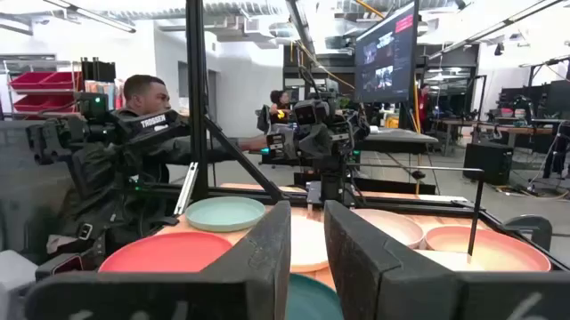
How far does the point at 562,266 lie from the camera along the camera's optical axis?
0.466 metres

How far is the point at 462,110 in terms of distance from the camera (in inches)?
183.48

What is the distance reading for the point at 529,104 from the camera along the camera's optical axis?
3.733 meters

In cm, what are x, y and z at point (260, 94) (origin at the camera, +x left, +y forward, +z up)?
(39.4, 489.6, 113.6)

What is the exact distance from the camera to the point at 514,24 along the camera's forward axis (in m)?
4.481

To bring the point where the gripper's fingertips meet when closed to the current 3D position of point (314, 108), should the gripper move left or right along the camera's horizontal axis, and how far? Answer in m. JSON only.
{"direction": "right", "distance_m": 0.052}

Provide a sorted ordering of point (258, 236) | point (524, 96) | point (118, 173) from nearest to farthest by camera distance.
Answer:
point (258, 236), point (118, 173), point (524, 96)

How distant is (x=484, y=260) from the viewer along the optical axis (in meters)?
0.483

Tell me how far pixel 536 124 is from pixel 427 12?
2285 millimetres

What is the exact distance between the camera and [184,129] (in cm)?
86.1

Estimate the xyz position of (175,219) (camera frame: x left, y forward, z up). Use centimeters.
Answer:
(24.4, 65.3, -13.0)

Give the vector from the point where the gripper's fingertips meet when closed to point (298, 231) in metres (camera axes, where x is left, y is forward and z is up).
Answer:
(-0.021, 0.502, -0.129)

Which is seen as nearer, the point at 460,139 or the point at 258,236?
the point at 258,236

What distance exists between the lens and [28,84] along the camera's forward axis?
11.293 ft

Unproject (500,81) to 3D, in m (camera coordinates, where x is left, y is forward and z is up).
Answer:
(-3.525, 4.638, 1.306)

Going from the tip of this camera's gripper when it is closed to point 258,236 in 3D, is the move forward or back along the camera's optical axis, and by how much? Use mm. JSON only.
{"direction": "back", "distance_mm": 34}

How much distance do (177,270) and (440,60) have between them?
5477 mm

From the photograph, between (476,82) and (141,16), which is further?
(476,82)

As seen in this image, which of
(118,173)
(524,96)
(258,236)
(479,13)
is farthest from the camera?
(479,13)

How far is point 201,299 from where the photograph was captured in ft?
0.117

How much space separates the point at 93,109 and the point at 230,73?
4360 millimetres

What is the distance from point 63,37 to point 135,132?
183.94 inches

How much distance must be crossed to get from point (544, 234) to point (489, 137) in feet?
14.680

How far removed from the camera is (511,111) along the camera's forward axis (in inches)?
154.80

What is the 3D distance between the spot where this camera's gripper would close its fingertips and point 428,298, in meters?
0.064

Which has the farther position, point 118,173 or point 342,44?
point 342,44

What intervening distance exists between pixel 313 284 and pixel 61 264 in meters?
0.340
